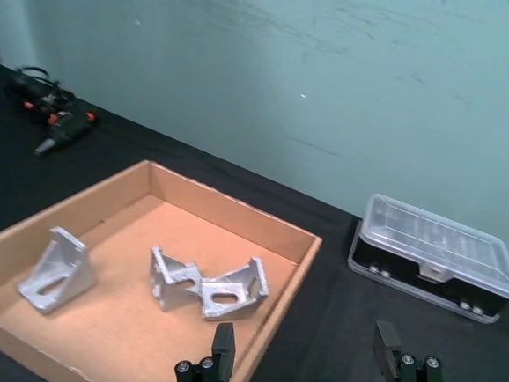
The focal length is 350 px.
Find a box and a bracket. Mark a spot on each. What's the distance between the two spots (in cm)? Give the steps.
Box: at (107, 347), depth ≈ 23.5 cm
Bracket: at (62, 275), depth ≈ 27.0 cm
Gap across the image ≈ 6.8 cm
Depth gap = 27.0 − 23.5 = 3.5 cm
Total distance = √(gap across the image² + depth gap²) = √(6.8² + 3.5²) = 7.6 cm
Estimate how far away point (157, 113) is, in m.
0.83
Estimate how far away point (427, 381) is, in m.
0.12
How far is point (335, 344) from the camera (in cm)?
28.3
